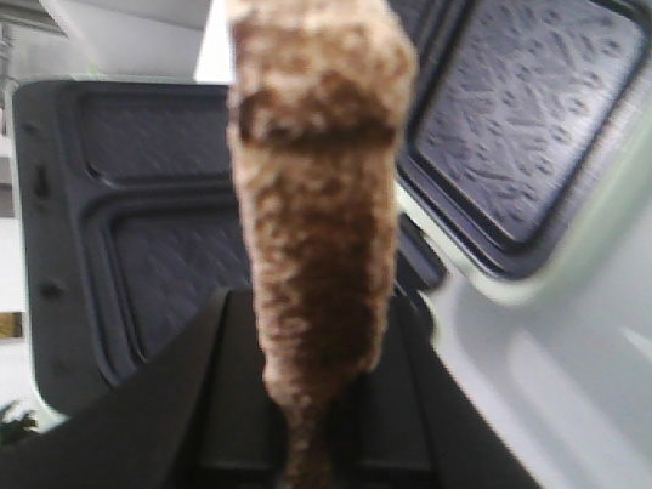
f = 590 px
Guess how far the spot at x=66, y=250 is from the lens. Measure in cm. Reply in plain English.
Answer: About 25 centimeters.
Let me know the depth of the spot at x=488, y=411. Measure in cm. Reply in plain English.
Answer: Roughly 35 centimeters from the viewpoint.
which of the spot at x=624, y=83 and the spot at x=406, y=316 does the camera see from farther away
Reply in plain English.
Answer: The spot at x=624, y=83, by depth.
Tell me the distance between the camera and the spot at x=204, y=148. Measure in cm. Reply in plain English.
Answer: I'd estimate 34 centimeters.
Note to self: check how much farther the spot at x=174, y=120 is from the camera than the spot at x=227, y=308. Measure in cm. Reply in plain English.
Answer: My estimate is 26 centimeters.
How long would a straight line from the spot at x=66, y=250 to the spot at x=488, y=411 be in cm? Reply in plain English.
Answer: Around 25 centimeters, point to point.
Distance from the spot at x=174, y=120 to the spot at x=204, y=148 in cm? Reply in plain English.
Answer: Close to 4 centimeters.
